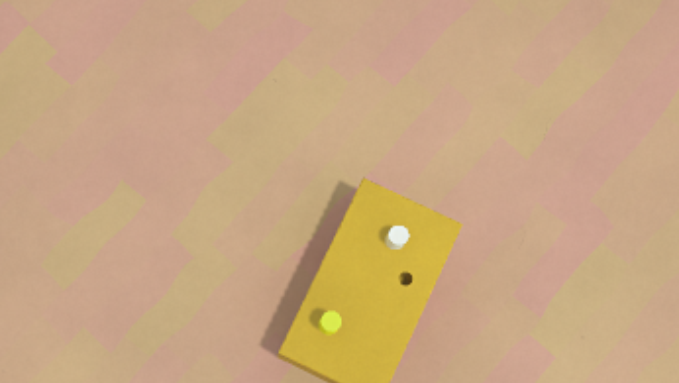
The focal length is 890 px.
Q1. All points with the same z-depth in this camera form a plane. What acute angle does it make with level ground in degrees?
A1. 15

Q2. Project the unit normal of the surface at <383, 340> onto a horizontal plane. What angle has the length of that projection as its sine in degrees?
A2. 0

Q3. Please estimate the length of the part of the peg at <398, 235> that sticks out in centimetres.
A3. 1

